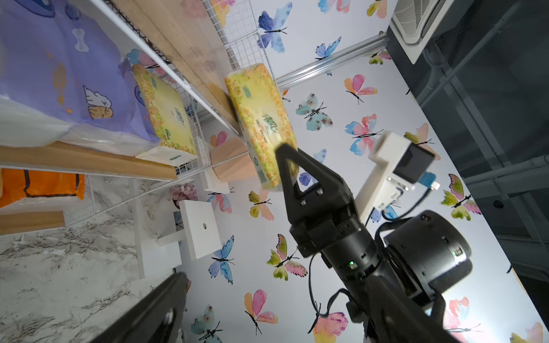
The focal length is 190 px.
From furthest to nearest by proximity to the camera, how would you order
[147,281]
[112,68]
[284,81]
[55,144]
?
[284,81], [147,281], [112,68], [55,144]

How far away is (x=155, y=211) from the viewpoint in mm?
606

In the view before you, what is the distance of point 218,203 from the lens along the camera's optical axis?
0.711 m

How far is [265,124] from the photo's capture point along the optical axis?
0.661 ft

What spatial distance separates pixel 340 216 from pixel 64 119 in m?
0.237

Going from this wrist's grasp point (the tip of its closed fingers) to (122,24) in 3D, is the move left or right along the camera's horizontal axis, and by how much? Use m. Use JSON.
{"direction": "left", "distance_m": 0.071}

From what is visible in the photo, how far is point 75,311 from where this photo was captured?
0.358 m

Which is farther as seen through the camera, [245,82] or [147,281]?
[147,281]

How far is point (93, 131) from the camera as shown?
18.3 centimetres

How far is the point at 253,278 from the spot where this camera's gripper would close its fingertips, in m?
0.611

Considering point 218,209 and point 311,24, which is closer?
point 311,24

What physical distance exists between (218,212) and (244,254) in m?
0.170

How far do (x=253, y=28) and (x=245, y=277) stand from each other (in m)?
0.716

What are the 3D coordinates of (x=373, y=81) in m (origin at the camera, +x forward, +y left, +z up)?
(0.717, -0.358, 0.326)

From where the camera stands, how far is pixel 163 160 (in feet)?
1.019

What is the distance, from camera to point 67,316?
0.345m

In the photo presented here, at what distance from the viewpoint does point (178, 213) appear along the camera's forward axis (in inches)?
28.37

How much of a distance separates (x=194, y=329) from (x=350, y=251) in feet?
2.305

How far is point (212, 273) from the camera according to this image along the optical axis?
0.664m

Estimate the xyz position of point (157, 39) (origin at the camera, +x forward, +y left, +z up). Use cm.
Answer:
(10.5, 6.6, 6.9)

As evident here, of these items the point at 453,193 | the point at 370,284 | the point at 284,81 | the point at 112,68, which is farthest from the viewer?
the point at 284,81

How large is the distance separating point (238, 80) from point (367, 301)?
23.6 centimetres

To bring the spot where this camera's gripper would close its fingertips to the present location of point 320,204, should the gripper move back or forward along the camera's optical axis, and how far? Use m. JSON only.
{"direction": "forward", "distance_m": 0.082}

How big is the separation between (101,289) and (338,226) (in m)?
0.526

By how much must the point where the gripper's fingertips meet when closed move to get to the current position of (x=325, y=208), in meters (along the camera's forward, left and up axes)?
(0.082, -0.044, 0.021)

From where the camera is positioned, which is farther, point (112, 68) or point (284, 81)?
point (284, 81)

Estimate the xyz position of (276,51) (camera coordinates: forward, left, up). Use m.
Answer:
(0.635, 0.000, 0.381)
